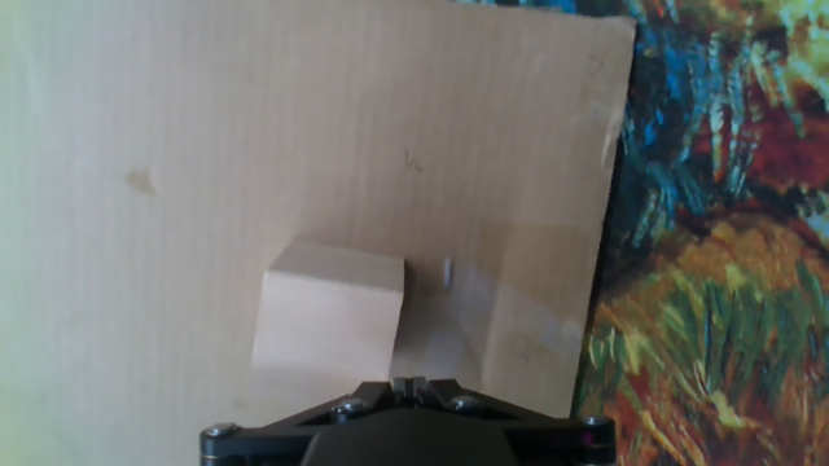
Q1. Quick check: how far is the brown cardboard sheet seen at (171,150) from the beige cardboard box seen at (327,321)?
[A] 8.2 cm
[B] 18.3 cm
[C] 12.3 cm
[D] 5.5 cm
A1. C

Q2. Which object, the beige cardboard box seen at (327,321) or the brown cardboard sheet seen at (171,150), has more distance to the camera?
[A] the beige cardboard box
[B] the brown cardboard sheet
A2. B

